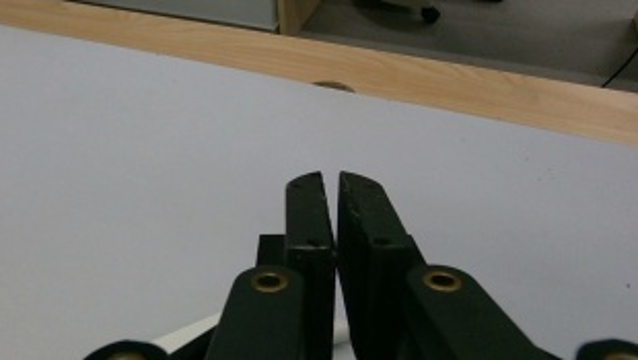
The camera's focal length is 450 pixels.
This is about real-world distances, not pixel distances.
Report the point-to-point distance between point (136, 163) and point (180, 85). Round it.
Approximately 3 in.
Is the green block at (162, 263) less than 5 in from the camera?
No green block visible.
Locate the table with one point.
(60, 140)
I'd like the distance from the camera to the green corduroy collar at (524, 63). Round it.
Green corduroy collar not visible.
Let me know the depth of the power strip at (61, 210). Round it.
Not in frame.
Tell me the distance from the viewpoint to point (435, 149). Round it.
Approximately 11 in.
